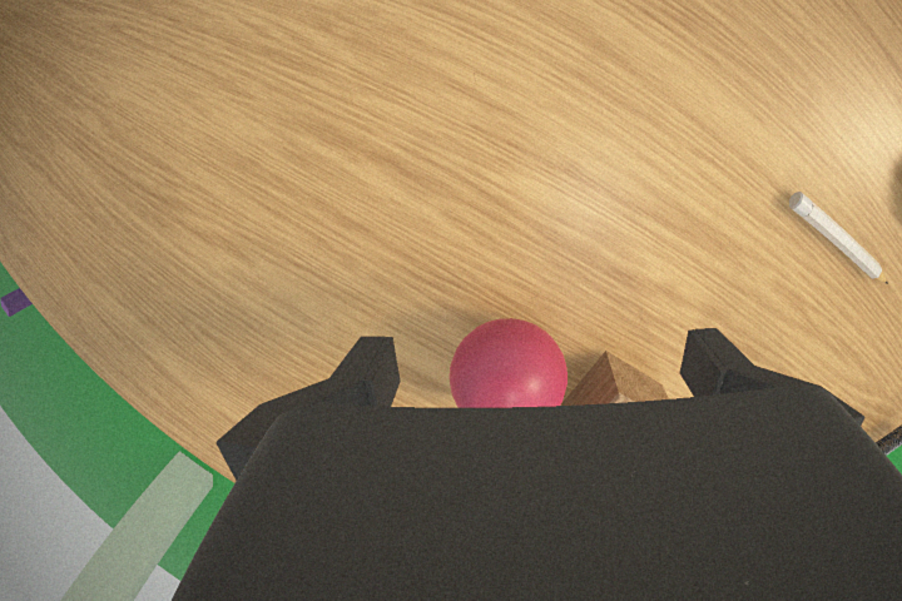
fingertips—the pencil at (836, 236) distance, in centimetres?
Close to 18.6 centimetres.
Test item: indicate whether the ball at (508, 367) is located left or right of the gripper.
Confirmed: left.
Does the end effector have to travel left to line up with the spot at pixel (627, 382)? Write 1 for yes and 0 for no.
0
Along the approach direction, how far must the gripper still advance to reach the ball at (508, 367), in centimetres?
Around 3.9 centimetres to go.
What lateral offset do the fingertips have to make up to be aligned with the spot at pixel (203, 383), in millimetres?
242 millimetres left.
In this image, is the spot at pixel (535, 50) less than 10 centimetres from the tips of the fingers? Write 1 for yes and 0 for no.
0
